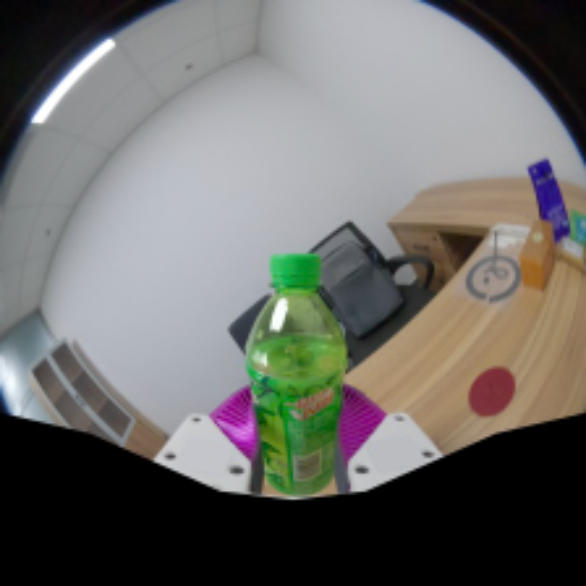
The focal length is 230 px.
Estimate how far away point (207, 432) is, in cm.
8.0
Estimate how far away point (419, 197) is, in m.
1.139
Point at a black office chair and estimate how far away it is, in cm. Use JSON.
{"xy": [359, 283], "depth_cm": 104.3}
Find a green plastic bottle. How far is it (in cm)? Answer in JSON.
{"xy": [294, 375], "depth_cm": 9.3}
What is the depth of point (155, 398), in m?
1.750
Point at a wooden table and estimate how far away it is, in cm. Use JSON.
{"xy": [446, 236], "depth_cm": 80.7}
